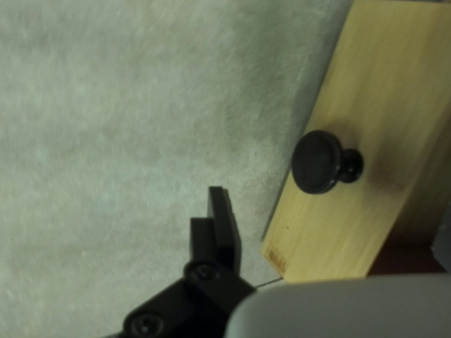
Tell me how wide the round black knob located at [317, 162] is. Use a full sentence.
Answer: The width across the round black knob located at [317, 162] works out to 3.0 cm.
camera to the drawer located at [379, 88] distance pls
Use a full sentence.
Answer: From the viewpoint of this photo, the drawer located at [379, 88] is 18.0 cm away.
